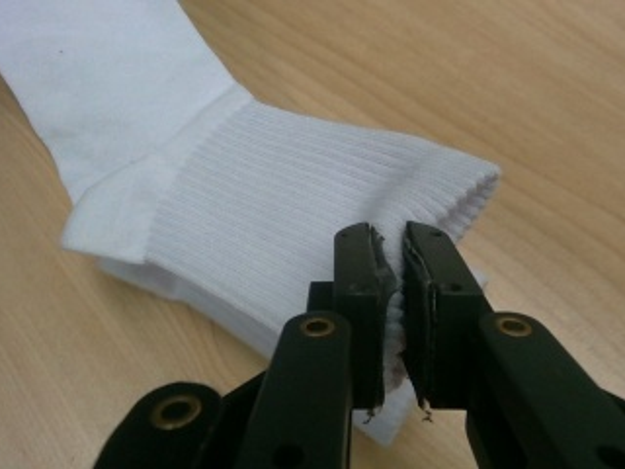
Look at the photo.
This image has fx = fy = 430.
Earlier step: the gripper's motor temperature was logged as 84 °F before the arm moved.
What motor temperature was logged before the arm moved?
The logged motor temperature was 84 °F.
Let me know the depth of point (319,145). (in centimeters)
14.4
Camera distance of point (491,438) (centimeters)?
6.4
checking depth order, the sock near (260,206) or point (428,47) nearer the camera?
sock near (260,206)
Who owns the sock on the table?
I can't tell who owns it from the photo.
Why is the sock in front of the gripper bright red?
It's white, not red.
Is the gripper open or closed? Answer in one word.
Closed
